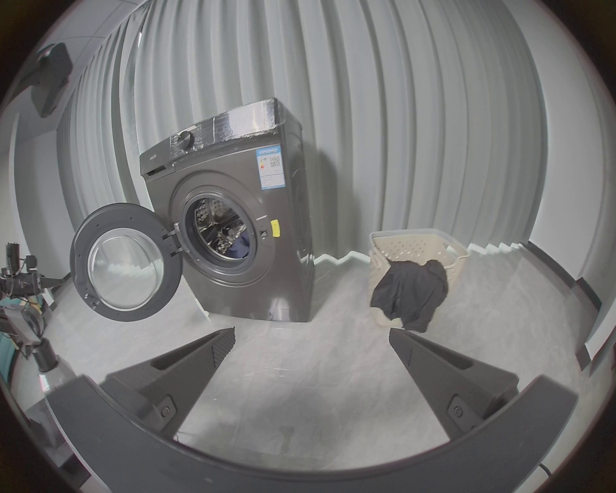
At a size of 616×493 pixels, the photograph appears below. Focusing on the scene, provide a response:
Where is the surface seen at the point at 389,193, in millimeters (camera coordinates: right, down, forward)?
(509, -333, 971)

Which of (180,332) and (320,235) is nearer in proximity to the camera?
(180,332)

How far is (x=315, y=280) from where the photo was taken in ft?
3.35

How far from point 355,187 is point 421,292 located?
745 millimetres

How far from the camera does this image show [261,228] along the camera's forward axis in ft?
1.71

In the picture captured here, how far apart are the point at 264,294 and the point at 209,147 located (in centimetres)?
56.0

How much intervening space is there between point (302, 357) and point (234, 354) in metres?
0.30

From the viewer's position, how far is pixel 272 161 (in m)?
0.41

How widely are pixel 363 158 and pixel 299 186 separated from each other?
1.817 ft

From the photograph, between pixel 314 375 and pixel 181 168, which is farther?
pixel 314 375

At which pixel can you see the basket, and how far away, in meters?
[416,247], 0.732 meters

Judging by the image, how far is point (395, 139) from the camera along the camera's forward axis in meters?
0.80

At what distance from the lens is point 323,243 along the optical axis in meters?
1.19

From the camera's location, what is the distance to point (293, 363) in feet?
1.89

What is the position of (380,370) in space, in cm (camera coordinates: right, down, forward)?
(26.9, 46.9, 50.6)

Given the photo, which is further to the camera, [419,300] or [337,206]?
[337,206]

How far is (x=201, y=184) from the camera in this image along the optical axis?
471 millimetres

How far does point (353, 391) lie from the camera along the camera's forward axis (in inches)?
17.90
